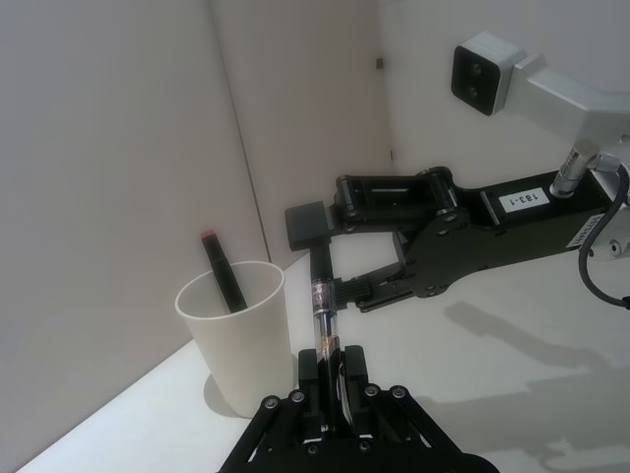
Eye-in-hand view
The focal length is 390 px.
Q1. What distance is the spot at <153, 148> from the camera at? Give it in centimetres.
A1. 38.8 centimeters

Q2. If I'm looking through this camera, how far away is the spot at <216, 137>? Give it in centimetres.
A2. 45.2 centimeters

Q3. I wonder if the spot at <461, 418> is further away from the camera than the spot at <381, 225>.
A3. Yes

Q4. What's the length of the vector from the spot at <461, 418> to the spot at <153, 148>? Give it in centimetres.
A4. 37.1 centimeters

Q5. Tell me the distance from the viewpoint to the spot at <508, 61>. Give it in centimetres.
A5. 24.5 centimeters

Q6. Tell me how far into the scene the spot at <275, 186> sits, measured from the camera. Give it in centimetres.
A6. 54.1 centimeters

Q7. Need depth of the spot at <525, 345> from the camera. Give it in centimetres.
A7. 36.3 centimeters

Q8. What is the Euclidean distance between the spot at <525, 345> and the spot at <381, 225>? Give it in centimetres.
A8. 28.5 centimeters

